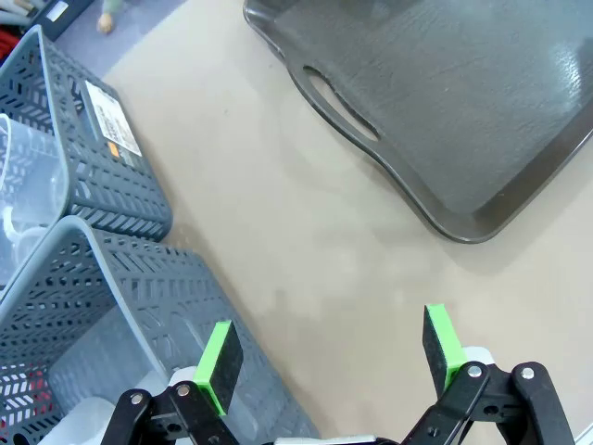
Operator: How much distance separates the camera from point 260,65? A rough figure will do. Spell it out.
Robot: twenty-eight centimetres
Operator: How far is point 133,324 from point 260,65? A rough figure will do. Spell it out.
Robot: twenty-four centimetres
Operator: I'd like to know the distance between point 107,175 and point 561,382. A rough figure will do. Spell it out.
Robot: thirty-eight centimetres
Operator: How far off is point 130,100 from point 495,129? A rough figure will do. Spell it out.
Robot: thirty-five centimetres
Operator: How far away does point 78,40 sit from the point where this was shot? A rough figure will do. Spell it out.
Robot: one hundred sixty-seven centimetres
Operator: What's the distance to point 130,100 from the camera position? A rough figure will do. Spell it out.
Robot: thirty-one centimetres
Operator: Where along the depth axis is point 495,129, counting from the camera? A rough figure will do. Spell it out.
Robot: twenty-two centimetres
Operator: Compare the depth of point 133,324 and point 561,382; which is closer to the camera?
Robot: point 133,324
